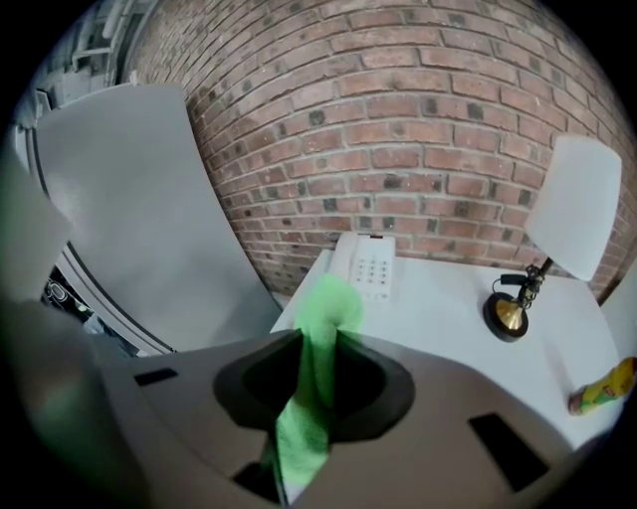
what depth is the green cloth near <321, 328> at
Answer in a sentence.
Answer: Its depth is about 3.6 inches.
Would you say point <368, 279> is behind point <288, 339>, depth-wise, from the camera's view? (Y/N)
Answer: Y
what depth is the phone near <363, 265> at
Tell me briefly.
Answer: About 14.8 inches.
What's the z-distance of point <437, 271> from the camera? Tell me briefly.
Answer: Close to 14.7 inches.
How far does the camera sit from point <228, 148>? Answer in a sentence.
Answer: It's roughly 16.4 inches from the lens.
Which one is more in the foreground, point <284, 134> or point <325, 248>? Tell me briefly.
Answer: Looks like point <284, 134>.
